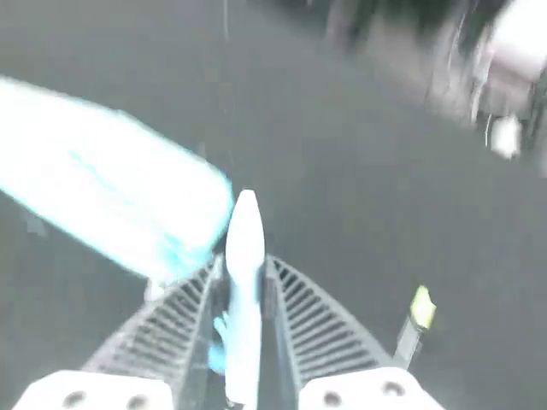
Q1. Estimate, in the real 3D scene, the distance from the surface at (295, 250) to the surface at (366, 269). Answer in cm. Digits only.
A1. 6.3

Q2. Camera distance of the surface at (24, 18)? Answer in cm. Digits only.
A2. 33.2

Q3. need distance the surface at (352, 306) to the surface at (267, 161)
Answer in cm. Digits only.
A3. 14.2

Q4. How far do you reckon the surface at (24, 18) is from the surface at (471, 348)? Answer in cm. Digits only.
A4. 47.5

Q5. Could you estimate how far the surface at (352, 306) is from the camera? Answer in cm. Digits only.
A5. 31.5

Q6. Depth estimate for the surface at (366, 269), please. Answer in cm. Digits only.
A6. 32.7

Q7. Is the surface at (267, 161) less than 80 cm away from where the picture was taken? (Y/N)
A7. Y.

